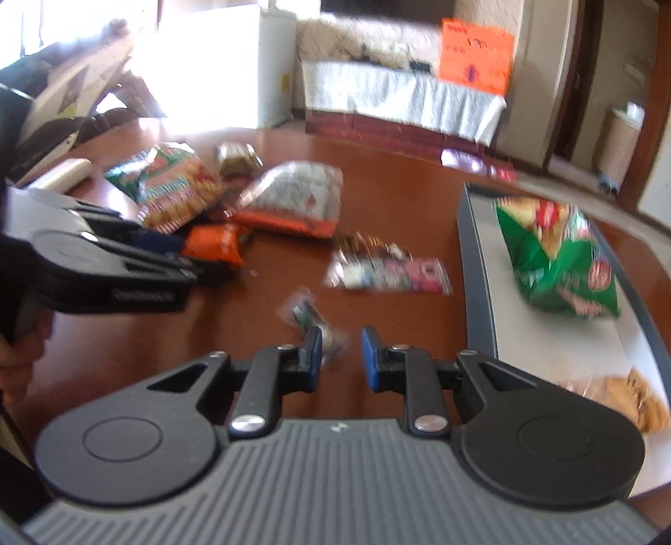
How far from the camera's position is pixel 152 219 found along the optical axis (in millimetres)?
222

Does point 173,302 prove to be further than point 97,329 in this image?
No

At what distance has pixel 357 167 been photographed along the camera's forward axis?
1.334ft

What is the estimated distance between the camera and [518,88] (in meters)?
1.622

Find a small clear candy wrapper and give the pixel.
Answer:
[313,317]

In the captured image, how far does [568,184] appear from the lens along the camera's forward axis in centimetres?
191.7

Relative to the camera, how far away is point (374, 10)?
5.209ft

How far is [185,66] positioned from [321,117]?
1033 mm

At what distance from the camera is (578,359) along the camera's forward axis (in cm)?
17.1

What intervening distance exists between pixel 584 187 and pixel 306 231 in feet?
9.021

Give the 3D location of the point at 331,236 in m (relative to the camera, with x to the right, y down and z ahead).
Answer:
(-0.006, -0.019, 0.275)

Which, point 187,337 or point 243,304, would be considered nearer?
point 187,337

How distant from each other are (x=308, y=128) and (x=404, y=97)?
0.654 meters

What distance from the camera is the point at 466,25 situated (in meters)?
1.218

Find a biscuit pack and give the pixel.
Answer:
[621, 394]

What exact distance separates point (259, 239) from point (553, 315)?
0.257m

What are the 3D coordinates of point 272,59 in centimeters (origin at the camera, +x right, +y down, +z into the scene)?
(-42.2, -125.6, 166.9)

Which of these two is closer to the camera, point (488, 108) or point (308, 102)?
point (488, 108)

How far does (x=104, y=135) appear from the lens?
534 millimetres
